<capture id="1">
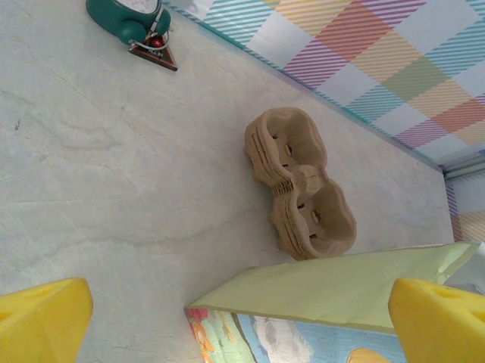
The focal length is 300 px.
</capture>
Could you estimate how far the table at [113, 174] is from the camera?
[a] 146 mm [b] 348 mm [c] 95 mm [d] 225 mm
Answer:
b
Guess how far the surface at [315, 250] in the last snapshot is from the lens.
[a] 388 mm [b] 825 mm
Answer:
a
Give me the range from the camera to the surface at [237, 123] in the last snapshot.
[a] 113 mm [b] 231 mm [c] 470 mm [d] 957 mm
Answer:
c
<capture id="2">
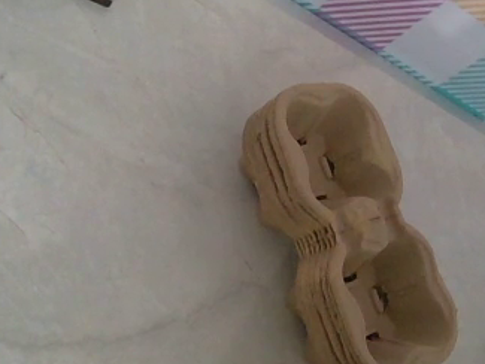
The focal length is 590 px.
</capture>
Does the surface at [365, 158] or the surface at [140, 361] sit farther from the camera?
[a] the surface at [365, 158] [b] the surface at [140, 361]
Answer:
a
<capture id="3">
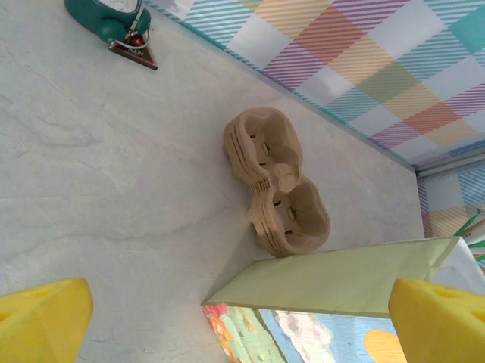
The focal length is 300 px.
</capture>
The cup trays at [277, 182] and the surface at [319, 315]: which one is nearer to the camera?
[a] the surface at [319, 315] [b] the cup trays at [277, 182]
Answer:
a
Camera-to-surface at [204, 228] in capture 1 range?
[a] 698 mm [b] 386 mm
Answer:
b
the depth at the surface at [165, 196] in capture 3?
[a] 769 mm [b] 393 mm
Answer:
b
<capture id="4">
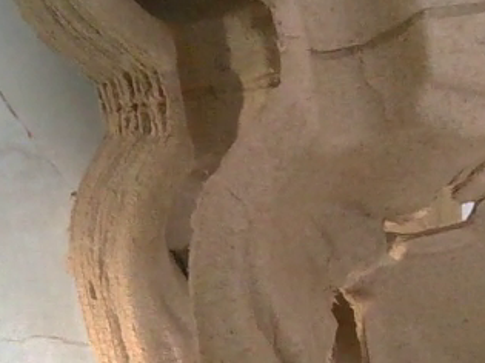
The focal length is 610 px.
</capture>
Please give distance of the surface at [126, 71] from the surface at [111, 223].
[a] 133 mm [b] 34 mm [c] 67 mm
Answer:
b
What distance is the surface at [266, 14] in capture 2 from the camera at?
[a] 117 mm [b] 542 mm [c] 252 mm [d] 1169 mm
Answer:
b
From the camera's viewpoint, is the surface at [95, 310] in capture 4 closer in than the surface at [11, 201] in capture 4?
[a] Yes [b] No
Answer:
a
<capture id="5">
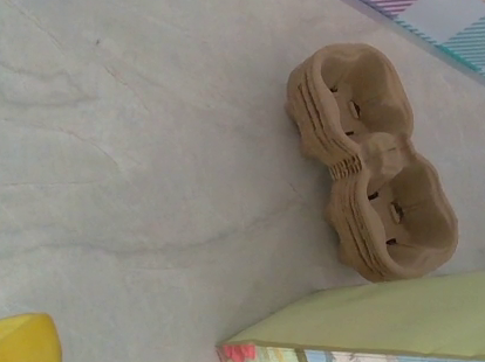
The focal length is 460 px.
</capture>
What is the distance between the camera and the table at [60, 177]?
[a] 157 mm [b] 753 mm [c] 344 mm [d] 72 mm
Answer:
c
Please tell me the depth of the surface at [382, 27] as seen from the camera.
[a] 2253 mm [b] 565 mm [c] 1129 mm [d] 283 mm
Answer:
b
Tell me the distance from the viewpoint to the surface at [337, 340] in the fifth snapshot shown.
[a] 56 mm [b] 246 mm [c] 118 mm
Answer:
b
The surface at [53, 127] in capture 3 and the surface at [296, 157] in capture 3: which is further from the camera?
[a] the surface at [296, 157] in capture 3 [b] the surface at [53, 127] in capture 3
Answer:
a
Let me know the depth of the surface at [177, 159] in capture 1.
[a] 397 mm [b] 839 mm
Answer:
a
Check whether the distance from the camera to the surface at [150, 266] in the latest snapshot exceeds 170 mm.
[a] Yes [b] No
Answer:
a
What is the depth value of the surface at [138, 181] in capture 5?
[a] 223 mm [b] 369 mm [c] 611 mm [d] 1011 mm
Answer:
b
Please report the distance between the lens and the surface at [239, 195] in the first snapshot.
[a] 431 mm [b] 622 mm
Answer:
a
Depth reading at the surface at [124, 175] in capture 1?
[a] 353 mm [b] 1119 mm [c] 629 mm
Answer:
a
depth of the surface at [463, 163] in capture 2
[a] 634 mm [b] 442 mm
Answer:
a
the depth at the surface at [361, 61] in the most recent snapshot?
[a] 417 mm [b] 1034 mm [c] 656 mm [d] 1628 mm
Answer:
a
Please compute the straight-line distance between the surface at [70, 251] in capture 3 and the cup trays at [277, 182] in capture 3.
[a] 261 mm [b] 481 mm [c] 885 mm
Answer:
a
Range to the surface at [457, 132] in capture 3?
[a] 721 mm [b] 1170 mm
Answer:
a
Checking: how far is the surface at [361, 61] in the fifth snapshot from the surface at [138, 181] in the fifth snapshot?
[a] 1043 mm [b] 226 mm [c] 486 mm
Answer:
b
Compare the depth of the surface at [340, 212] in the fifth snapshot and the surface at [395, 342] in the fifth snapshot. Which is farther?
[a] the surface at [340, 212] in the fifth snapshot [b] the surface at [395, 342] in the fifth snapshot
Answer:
a
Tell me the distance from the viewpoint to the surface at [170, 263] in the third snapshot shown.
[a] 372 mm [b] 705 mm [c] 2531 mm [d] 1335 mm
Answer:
a
